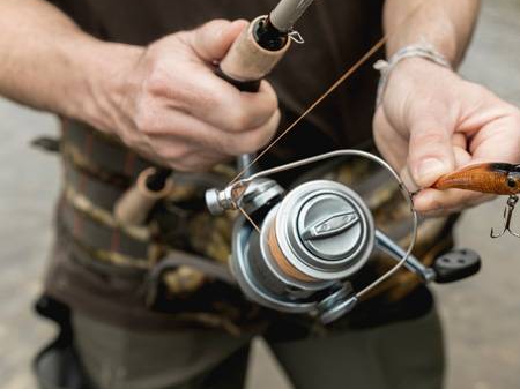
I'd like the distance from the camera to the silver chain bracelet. Depth: 75.5 cm.
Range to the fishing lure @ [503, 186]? 59.1 cm, roughly.
